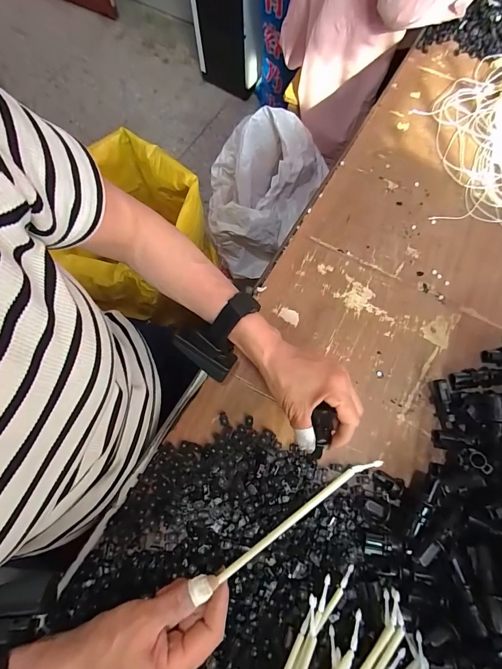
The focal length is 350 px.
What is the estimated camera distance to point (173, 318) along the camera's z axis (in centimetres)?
68.0

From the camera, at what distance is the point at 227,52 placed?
53.06 inches

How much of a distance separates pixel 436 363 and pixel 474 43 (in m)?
0.594

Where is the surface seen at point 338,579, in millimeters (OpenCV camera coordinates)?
(91, 256, 363)

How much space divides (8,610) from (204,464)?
0.657 feet

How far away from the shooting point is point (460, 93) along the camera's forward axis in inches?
23.14

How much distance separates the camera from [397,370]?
44.9 centimetres

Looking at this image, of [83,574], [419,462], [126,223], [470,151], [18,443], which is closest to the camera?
[18,443]

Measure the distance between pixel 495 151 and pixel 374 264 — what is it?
11.23 inches

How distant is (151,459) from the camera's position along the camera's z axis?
0.408 metres

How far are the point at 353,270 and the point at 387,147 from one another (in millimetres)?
231

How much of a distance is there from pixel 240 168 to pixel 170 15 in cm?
126.0

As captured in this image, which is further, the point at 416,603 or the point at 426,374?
the point at 426,374

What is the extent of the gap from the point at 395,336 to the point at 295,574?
302mm

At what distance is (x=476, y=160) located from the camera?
54.7 centimetres

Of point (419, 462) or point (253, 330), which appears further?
point (419, 462)

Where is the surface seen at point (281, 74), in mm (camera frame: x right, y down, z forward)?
(102, -867, 1161)

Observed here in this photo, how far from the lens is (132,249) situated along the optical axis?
34.2 centimetres

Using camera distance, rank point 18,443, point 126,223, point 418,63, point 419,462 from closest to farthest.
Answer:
1. point 18,443
2. point 126,223
3. point 419,462
4. point 418,63

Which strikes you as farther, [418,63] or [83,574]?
[418,63]

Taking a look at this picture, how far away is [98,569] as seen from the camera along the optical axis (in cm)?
37.4

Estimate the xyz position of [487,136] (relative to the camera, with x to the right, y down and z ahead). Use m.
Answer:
(0.375, -0.314, 0.552)

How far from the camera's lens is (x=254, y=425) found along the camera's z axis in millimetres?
425
